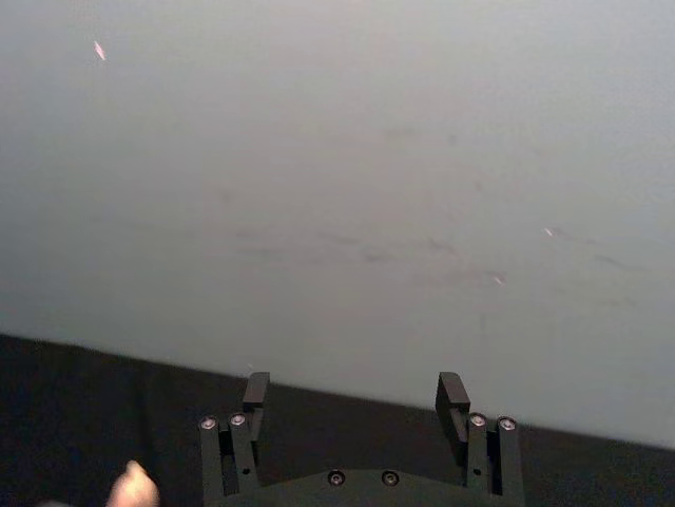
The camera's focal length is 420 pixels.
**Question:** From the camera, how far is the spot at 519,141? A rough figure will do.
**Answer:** ~0.35 metres.

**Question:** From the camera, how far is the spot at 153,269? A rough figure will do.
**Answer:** ~0.49 metres.

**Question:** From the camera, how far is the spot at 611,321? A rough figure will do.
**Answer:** ~0.38 metres.

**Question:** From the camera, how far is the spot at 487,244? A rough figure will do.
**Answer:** ~0.39 metres.

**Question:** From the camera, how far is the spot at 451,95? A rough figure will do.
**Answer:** ~0.35 metres.

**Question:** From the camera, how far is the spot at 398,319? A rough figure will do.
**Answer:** ~0.43 metres.

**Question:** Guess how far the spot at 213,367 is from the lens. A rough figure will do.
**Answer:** ~0.51 metres.

